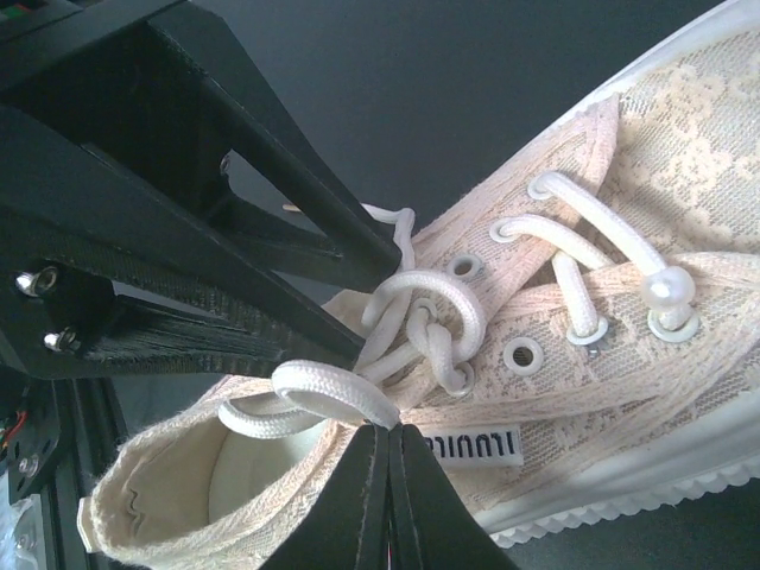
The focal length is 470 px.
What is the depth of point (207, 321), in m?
0.111
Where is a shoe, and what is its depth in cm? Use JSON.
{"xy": [574, 397], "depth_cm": 10.2}
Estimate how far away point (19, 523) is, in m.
0.326
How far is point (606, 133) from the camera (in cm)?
11.5
